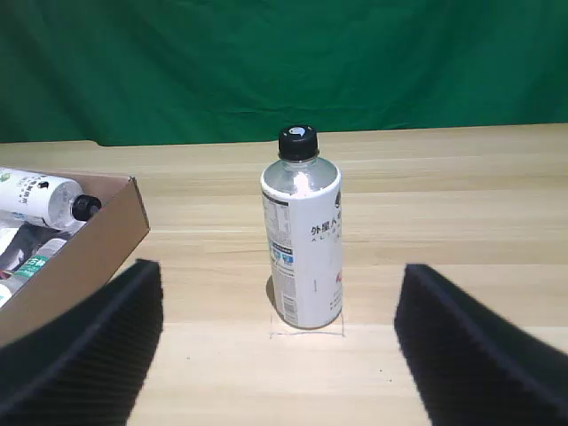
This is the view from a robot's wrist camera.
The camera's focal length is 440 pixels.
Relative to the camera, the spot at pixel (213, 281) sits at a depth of 47.2 cm.
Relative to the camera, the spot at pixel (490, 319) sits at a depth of 8.9 cm.
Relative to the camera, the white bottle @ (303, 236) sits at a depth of 34.5 cm.
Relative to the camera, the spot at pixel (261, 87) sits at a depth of 71.0 cm.
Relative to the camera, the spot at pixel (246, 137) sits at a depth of 76.1 cm.
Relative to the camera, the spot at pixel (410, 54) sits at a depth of 66.6 cm.
